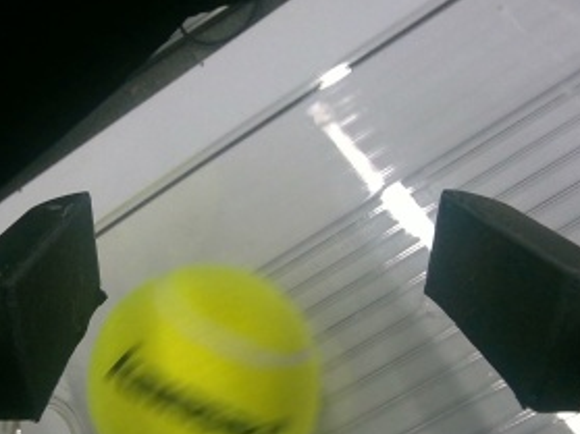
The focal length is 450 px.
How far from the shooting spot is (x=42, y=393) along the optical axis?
7.2 centimetres

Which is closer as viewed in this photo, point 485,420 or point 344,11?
point 485,420

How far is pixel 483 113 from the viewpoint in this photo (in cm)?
19.1

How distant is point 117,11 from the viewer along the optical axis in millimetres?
920

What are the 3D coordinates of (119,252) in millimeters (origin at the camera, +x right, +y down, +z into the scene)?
(-84, 17, 213)

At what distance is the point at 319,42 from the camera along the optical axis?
0.228 meters

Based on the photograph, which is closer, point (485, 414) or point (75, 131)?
point (485, 414)

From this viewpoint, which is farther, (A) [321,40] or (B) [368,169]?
(A) [321,40]

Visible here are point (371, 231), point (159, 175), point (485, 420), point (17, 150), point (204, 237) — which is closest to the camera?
point (485, 420)

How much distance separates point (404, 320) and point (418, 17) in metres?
0.140

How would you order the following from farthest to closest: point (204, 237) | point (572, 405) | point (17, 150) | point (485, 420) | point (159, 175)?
point (17, 150), point (159, 175), point (204, 237), point (485, 420), point (572, 405)

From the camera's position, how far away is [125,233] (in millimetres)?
217

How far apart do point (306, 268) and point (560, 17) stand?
14.5 cm

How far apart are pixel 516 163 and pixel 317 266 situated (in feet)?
0.271

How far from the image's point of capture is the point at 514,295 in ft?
0.271

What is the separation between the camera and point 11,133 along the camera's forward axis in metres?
1.009

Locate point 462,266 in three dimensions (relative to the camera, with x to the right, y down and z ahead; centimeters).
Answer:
(3.4, 1.0, 9.5)

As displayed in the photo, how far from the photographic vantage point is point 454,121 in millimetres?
193

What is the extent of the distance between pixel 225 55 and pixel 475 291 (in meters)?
0.194

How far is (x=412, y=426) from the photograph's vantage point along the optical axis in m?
0.151

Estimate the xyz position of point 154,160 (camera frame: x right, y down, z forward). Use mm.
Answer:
(-70, -29, 229)

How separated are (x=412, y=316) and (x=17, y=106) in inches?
41.94
